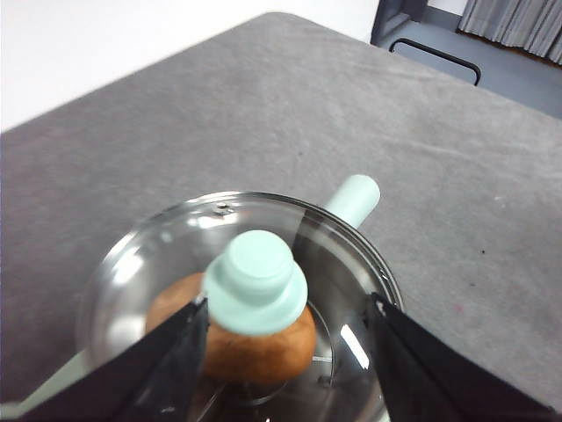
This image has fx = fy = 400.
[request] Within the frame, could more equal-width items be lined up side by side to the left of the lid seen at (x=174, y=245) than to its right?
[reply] No.
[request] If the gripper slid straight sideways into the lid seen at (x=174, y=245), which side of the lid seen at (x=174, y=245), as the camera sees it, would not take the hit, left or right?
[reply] Left.
